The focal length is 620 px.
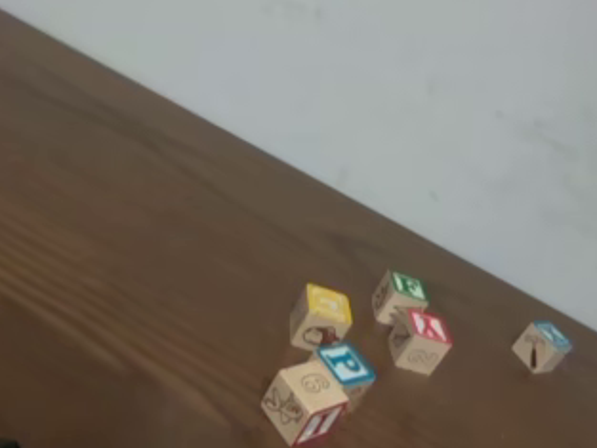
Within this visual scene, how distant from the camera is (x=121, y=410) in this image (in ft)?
0.979

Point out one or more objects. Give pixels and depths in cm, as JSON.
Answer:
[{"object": "loose cubes", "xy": [340, 370], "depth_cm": 34.3}]

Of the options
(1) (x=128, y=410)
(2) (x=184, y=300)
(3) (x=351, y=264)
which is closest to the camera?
(1) (x=128, y=410)

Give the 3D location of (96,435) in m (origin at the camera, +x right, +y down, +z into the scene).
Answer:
(-0.092, 0.097, 0.282)

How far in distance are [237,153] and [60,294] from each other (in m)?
0.285

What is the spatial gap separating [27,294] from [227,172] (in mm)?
251

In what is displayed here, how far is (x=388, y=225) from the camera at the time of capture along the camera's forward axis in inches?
23.93

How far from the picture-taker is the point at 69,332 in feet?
1.074

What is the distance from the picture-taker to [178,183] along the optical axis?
50.7cm

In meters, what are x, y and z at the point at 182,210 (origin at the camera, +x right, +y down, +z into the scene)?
(-0.087, -0.010, 0.474)

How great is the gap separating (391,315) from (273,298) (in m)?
0.091

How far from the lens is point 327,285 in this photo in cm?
47.1

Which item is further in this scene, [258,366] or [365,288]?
[365,288]

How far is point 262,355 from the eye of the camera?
1.231 feet

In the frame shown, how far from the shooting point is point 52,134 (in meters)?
0.490

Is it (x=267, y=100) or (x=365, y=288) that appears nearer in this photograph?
(x=365, y=288)

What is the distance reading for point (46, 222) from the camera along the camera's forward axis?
0.397 meters

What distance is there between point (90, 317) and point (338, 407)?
0.473 feet
